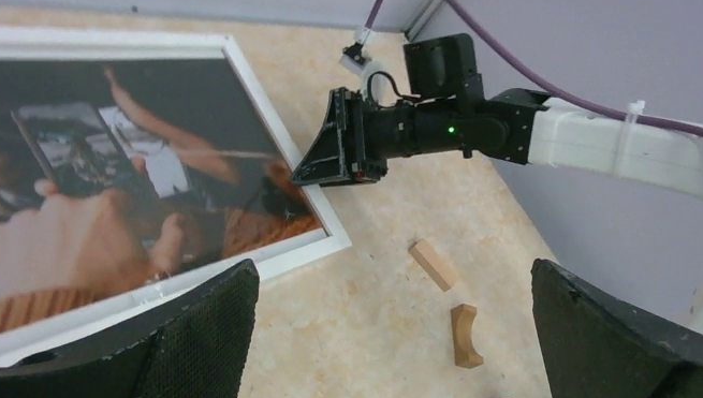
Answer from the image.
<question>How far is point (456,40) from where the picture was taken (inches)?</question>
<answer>17.6</answer>
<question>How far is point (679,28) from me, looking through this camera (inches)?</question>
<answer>25.4</answer>
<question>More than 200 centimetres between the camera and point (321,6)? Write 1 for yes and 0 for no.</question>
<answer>0</answer>
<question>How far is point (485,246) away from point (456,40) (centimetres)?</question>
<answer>36.9</answer>
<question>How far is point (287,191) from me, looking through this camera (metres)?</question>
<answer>0.575</answer>
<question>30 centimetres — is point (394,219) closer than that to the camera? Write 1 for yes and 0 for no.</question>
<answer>0</answer>
